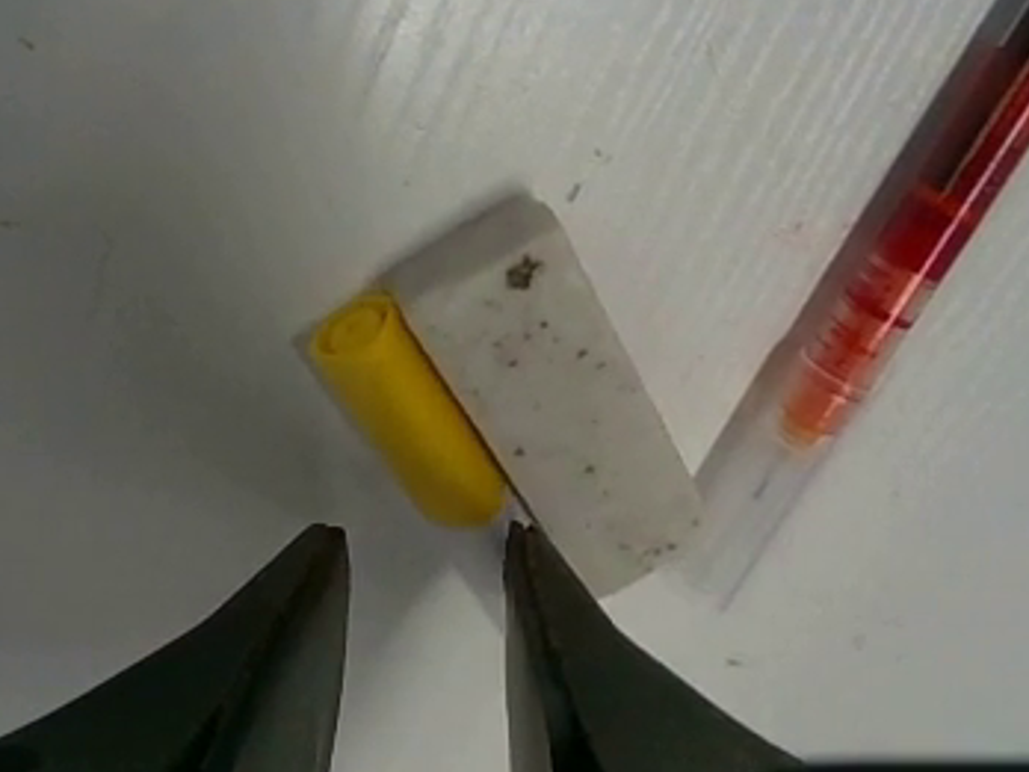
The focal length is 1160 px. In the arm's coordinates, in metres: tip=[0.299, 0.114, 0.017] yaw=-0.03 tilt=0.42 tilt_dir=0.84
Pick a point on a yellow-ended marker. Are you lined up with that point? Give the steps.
Yellow-ended marker: at (368, 356)
Going straight down, the gripper lands at: (406, 508)
Error right in the image: about -0.006 m
Error up in the image: about 0.029 m
Image right, in the arm's axes = (cos(yaw), sin(yaw)) = (cos(-0.03), sin(-0.03)) = (1.000, -0.030)
Image up, in the arm's axes = (-sin(yaw), cos(yaw)) = (0.030, 1.000)
Move = error right * image right + error up * image up = -0.006 * (1.000, -0.030) + 0.029 * (0.030, 1.000) = (-0.005, 0.029) m
Target = tip + move = (0.299, 0.114) + (-0.005, 0.029) = (0.294, 0.143) m
Distance to move = sqrt((-0.005)^2 + 0.029^2) = 0.029 m
Lined up (within 0.02 m)? 0.029 >= 0.02, so no
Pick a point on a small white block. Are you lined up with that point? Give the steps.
Small white block: at (501, 300)
Going straight down, the gripper lands at: (406, 508)
Error right in the image: about 0.010 m
Error up in the image: about 0.033 m
Image right, in the arm's axes = (cos(yaw), sin(yaw)) = (cos(-0.03), sin(-0.03)) = (1.000, -0.030)
Image up, in the arm's axes = (-sin(yaw), cos(yaw)) = (0.030, 1.000)
Move = error right * image right + error up * image up = 0.010 * (1.000, -0.030) + 0.033 * (0.030, 1.000) = (0.011, 0.033) m
Target = tip + move = (0.299, 0.114) + (0.011, 0.033) = (0.310, 0.147) m
Distance to move = sqrt(0.011^2 + 0.033^2) = 0.035 m
Lined up (within 0.02 m)? 0.035 >= 0.02, so no
